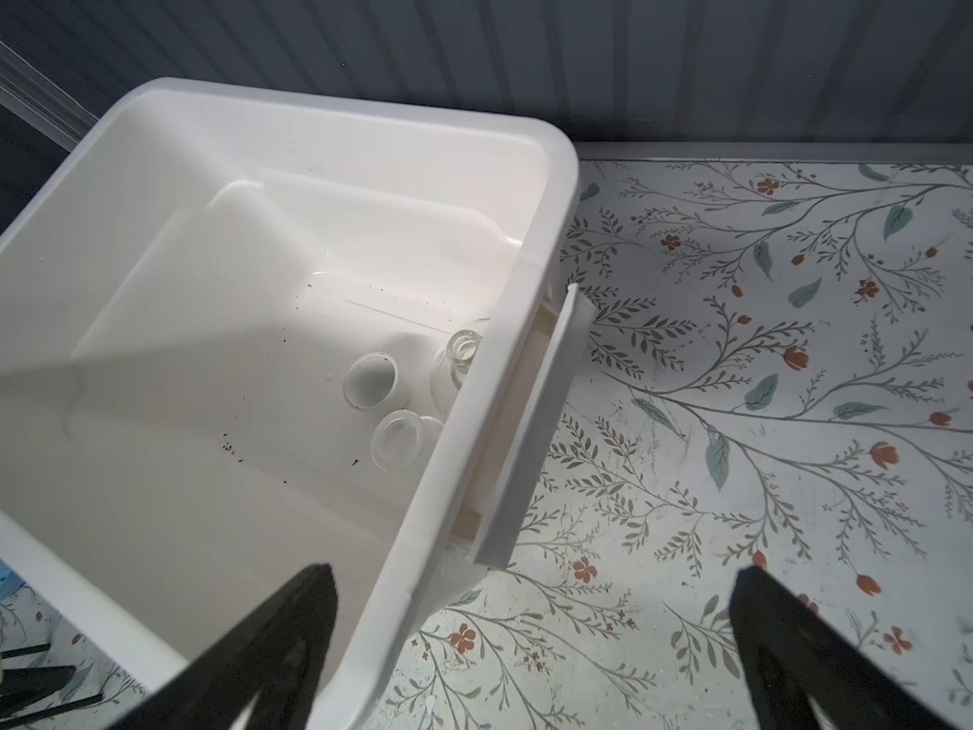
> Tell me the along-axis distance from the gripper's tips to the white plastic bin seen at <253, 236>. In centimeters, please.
29.4 centimeters
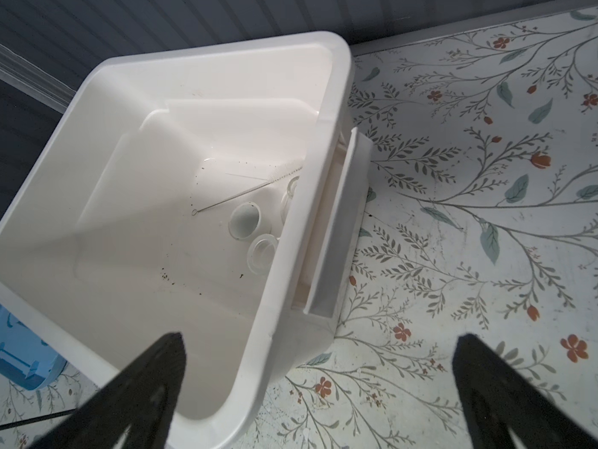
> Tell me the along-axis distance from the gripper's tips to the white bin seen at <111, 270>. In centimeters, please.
19.5 centimeters
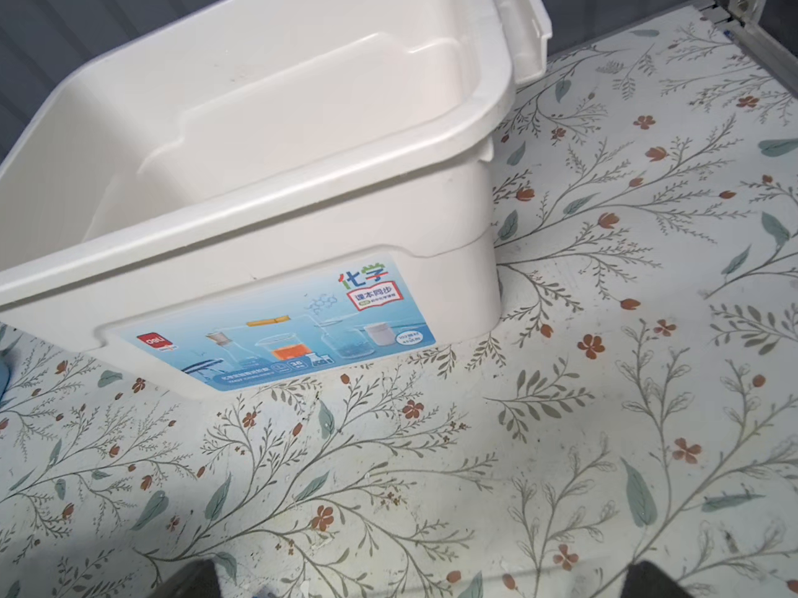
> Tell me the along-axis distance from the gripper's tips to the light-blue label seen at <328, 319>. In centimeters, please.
17.7 centimeters
